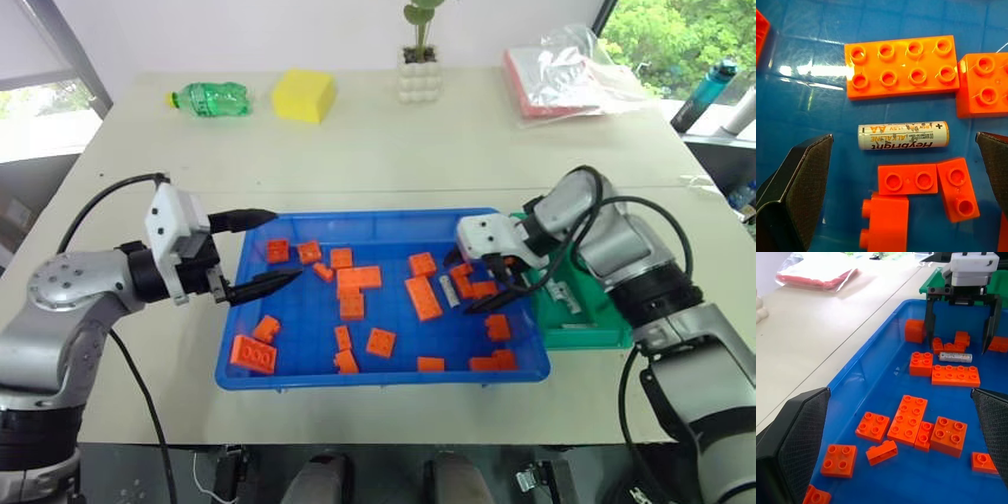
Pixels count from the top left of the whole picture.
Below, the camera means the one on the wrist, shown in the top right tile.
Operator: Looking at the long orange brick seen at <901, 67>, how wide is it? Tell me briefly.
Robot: Roughly 3.1cm.
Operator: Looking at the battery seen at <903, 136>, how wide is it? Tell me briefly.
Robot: Roughly 1.3cm.
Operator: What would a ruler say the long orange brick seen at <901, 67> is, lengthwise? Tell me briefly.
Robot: Somewhere around 6.1cm.
